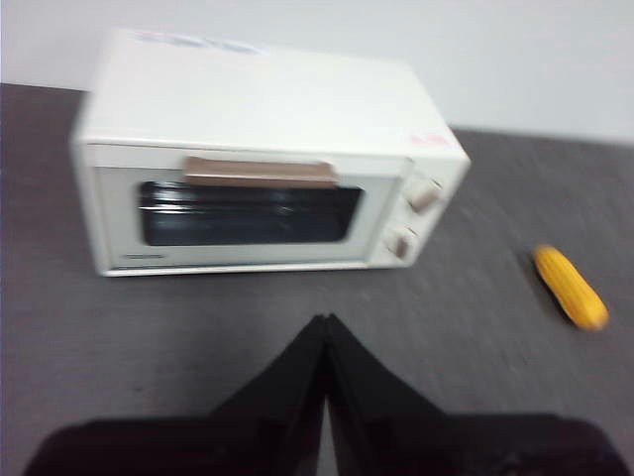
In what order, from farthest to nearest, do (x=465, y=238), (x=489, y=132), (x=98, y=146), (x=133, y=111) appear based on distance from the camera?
(x=489, y=132) > (x=465, y=238) > (x=133, y=111) > (x=98, y=146)

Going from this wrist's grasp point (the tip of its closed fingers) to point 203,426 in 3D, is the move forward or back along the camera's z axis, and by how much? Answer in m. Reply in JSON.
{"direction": "back", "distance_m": 0.067}

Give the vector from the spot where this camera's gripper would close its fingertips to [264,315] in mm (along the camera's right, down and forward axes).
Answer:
(-70, 58, 389)

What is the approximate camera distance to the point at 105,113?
14.90 inches

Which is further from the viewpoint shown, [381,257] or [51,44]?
[51,44]

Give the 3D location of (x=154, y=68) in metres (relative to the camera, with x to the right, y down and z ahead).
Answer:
(-0.167, -0.166, 0.443)

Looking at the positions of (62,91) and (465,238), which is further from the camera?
(62,91)

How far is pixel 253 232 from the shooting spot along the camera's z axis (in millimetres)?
484

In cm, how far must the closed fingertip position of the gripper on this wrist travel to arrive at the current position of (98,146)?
31.6

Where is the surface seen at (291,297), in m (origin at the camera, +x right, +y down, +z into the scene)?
(-0.039, 0.070, 0.537)

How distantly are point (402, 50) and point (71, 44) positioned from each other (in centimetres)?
52.4

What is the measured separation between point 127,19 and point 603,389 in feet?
2.662

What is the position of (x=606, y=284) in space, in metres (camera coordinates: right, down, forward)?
(0.413, 0.066, 0.662)

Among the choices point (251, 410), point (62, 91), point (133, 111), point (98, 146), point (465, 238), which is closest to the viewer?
point (251, 410)

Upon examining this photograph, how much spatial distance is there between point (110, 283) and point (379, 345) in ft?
1.018

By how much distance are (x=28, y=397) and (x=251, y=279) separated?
24.4 centimetres

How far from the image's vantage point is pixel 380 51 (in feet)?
2.512

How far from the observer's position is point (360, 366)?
97mm

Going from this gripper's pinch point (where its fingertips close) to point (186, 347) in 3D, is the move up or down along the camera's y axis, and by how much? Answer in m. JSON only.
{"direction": "down", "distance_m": 0.083}

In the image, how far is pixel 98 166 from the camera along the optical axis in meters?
0.376

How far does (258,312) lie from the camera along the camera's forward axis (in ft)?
1.682

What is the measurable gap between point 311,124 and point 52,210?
35.4 centimetres

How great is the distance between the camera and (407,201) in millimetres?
479

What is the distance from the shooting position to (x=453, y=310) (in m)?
0.573

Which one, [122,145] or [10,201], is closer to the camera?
[122,145]

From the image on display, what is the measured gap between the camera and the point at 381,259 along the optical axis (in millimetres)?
551

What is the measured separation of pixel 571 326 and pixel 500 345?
11.8 cm
